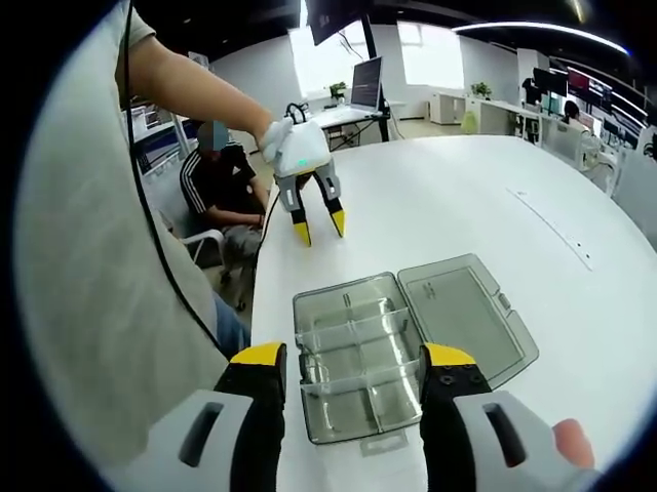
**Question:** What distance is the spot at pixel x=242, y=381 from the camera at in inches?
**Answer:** 3 in

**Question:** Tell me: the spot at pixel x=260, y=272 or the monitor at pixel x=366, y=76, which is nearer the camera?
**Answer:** The spot at pixel x=260, y=272

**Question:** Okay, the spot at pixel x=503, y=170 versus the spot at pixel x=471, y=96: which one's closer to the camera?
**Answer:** The spot at pixel x=503, y=170

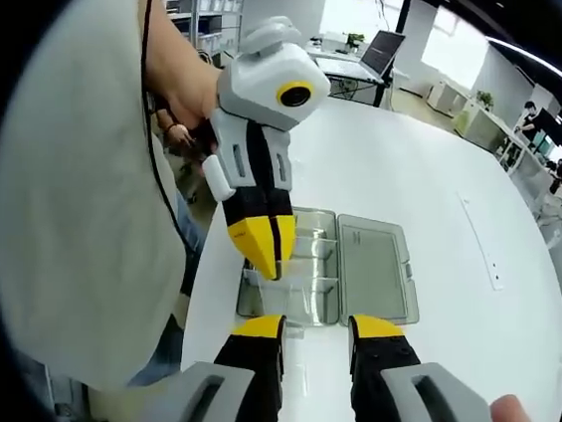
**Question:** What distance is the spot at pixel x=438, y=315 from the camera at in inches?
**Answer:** 9 in

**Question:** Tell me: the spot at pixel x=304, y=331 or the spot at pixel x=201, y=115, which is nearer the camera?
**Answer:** The spot at pixel x=201, y=115

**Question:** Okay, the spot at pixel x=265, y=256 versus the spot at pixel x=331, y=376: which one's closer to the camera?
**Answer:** The spot at pixel x=265, y=256

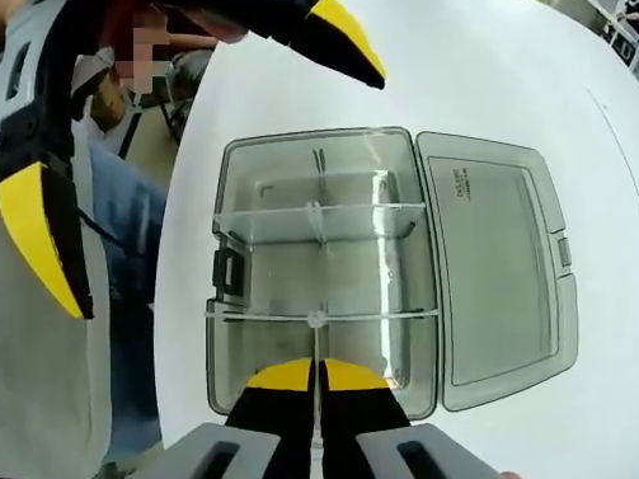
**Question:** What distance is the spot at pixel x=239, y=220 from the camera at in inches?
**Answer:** 6 in

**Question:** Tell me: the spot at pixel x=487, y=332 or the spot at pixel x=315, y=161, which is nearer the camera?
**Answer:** The spot at pixel x=487, y=332

